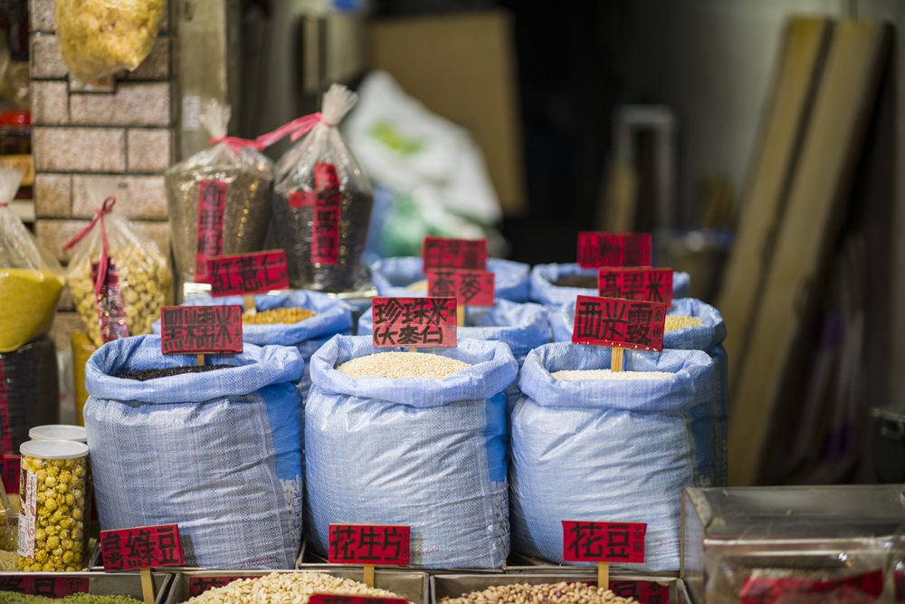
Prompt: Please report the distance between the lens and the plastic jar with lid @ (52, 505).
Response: Approximately 217 cm.

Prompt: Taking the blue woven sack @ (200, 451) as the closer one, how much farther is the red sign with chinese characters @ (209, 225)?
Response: Approximately 49 cm.

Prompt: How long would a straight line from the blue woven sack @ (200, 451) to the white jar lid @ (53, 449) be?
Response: Approximately 31 cm.

